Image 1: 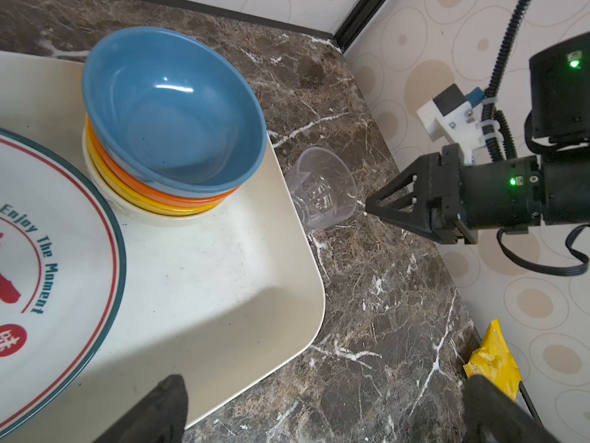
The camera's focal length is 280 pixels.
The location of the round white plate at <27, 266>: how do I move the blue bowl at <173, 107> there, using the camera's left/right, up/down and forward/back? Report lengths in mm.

86 mm left, 117 mm down, 30 mm back

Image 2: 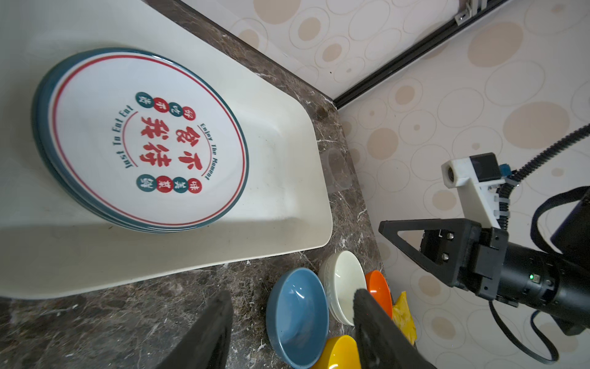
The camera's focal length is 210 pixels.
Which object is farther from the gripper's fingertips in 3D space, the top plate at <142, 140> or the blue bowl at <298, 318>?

the blue bowl

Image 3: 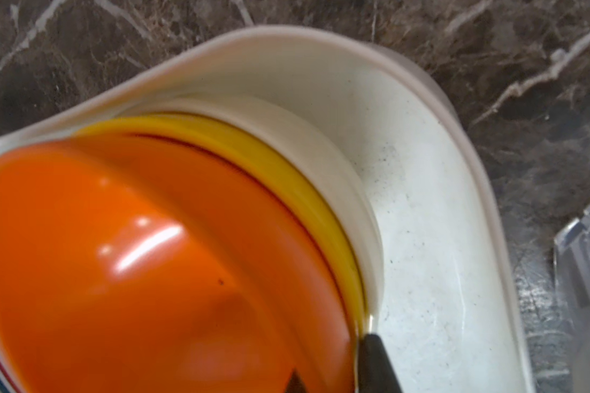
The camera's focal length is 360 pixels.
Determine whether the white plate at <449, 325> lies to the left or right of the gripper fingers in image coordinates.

right

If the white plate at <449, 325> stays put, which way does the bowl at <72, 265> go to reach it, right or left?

right

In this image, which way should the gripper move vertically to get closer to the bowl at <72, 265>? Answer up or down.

up

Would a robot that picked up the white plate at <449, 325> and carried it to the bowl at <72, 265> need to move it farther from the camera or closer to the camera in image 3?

closer

